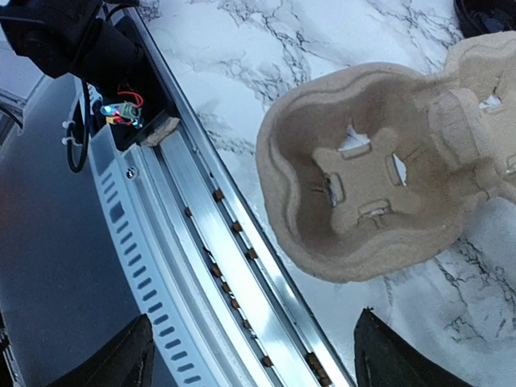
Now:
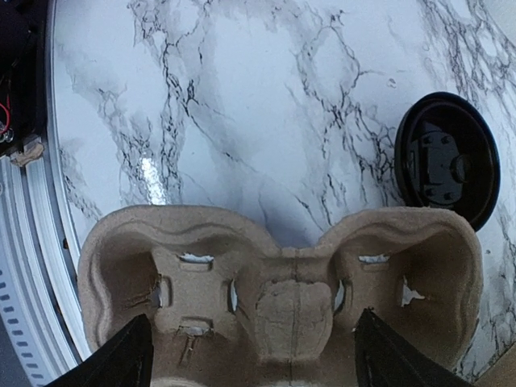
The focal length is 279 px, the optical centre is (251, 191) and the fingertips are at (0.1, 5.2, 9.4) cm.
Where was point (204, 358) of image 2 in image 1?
[399, 220]
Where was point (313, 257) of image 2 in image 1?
[447, 76]
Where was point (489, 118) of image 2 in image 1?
out of view
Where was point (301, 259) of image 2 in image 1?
[440, 81]
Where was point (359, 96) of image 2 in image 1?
[419, 6]
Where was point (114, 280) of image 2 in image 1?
[293, 162]
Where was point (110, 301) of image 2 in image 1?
[295, 176]
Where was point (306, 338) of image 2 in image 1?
[478, 133]
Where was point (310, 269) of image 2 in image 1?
[450, 86]
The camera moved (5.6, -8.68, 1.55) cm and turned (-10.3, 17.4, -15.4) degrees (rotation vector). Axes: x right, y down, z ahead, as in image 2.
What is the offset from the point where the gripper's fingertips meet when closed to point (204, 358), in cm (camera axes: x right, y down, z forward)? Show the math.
Same point in image 1: (399, 220)
Lens distortion: too large to triangulate
Depth ~ 13.1 cm
Right of the camera ~ -2.6 cm
Down from the camera ~ 9.0 cm
Offset = (right, down, depth) - fingertips = (-2.6, 9.0, 13.1) - (0.1, 5.2, 9.4) = (-2.7, 3.8, 3.7) cm
Would closing now pinch that exact spot? no
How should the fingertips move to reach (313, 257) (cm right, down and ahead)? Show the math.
Same point in image 1: (447, 76)
Lens distortion: too large to triangulate
Depth ~ 11.7 cm
Right of the camera ~ 2.7 cm
Down from the camera ~ 2.9 cm
Offset = (right, down, depth) - fingertips = (2.7, 2.9, 11.7) - (0.1, 5.2, 9.4) = (2.6, -2.3, 2.3) cm
Would closing now pinch that exact spot? no
